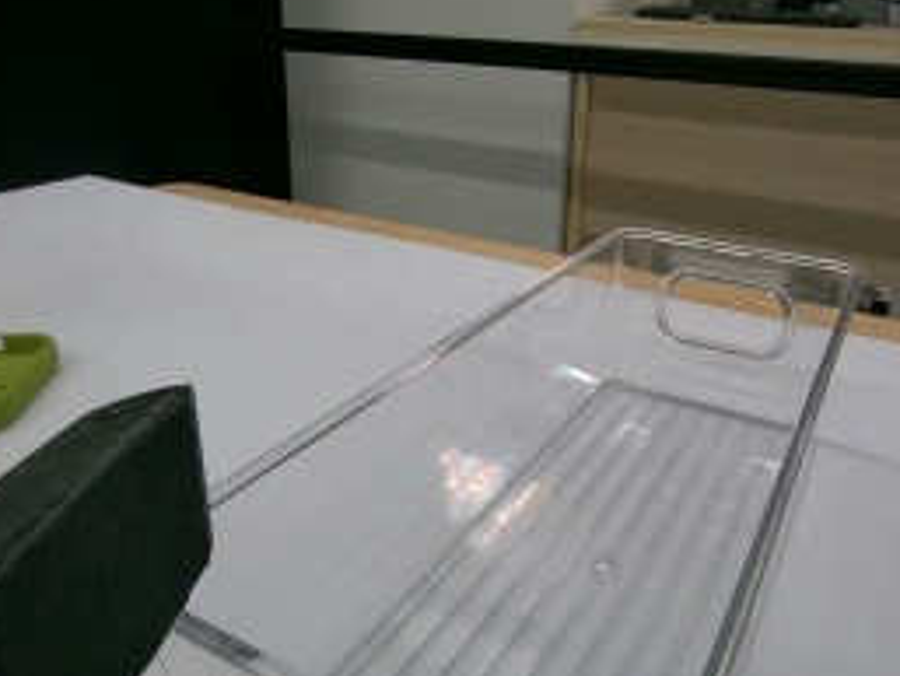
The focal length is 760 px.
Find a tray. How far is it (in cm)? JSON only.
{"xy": [467, 614], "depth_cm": 21.6}
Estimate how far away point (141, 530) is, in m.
0.079
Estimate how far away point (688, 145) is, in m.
1.445
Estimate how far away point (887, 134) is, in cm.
126.8
